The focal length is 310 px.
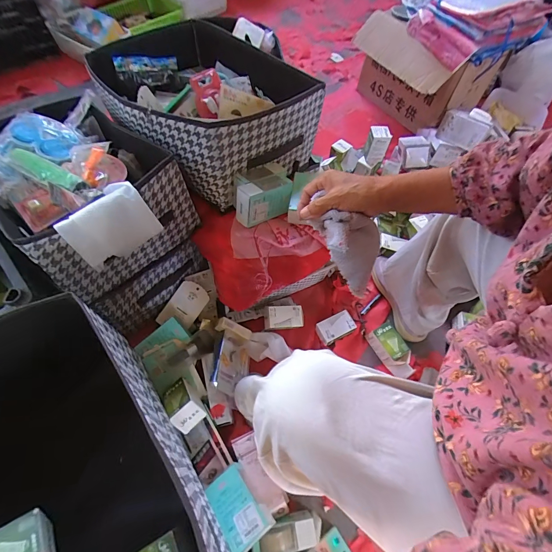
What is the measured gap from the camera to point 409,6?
3.700 ft

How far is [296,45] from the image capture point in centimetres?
142.9

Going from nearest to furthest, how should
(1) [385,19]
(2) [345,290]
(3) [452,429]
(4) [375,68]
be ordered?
(3) [452,429]
(2) [345,290]
(1) [385,19]
(4) [375,68]

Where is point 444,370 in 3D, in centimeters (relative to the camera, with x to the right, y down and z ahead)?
(15.0, 8.5, 27.9)

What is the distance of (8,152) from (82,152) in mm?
145

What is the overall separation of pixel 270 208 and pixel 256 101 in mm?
226

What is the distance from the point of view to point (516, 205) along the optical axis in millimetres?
353

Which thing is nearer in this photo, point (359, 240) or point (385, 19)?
point (359, 240)

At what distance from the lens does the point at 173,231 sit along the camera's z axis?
61.5 cm

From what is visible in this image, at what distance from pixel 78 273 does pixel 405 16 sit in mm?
1357

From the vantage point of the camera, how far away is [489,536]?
11.9 centimetres

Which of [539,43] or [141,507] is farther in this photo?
[539,43]

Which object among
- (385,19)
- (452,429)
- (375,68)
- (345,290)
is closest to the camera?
(452,429)

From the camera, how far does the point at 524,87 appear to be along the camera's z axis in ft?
4.04

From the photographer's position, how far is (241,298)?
63.5 centimetres

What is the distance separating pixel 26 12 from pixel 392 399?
59.73 inches

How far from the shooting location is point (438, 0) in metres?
0.99

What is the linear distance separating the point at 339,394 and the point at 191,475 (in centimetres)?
34.8

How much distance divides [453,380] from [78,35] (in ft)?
4.91

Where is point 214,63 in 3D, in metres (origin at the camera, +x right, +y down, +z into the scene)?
(-0.140, -0.482, 0.711)

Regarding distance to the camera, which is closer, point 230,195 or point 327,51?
point 230,195

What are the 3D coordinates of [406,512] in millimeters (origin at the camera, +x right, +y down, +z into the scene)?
(97, 175, 232)

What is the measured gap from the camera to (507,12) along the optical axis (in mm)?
892
